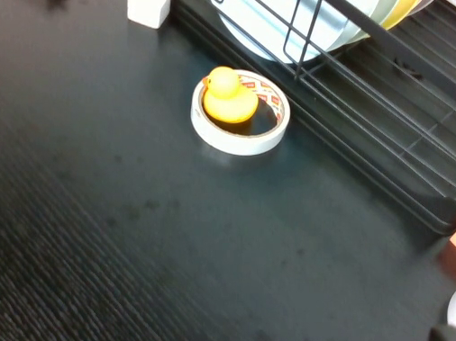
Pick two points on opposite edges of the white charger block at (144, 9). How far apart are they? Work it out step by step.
Real size: about 4.3 cm
Edges: (128, 9), (169, 9)
Apparent size = 169 - 128 = 41 px
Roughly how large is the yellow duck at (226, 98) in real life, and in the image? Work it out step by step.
Real size: about 5.4 cm
Edges: (207, 76), (246, 120)
Apparent size = sqrt((246 - 207)^2 + (120 - 76)^2) = 59 px
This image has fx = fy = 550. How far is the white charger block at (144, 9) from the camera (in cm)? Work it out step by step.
Distance = focal length * real size / apparent size = 550 * 4.3 / 41 = 57.7 cm
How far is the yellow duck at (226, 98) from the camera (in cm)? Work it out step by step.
Distance = focal length * real size / apparent size = 550 * 5.4 / 59 = 50.3 cm
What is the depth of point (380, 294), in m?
0.454
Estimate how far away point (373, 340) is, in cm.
43.0
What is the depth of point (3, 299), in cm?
39.1
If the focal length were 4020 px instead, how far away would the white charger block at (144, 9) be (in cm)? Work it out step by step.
Distance = focal length * real size / apparent size = 4020 * 4.3 / 41 = 421.6 cm
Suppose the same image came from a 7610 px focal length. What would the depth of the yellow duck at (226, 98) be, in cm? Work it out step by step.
Distance = focal length * real size / apparent size = 7610 * 5.4 / 59 = 696.5 cm
